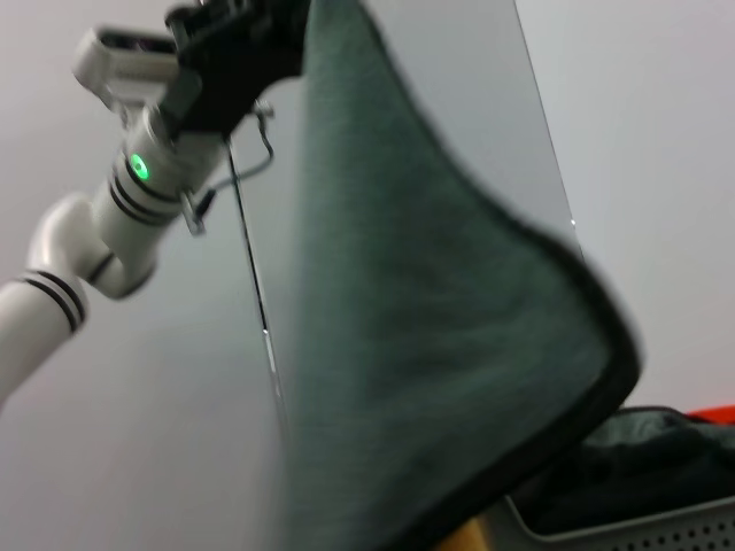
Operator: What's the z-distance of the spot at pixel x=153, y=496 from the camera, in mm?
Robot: 716 mm or so.
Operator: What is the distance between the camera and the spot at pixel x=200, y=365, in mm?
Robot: Its depth is about 756 mm.
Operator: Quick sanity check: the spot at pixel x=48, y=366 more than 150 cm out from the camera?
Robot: No.
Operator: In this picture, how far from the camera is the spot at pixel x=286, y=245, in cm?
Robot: It's about 80.3 cm away.
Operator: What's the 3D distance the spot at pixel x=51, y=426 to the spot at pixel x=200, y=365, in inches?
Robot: They're about 6.2 in apart.
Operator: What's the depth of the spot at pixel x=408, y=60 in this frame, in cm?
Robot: It's about 89.0 cm away.
